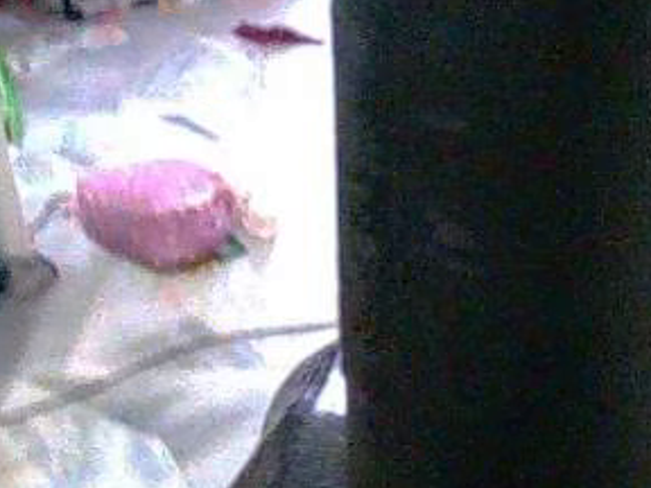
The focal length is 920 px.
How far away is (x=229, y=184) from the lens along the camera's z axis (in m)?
1.603

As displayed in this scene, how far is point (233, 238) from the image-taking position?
1.602m

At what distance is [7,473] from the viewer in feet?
3.748

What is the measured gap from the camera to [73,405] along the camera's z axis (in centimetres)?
124.9
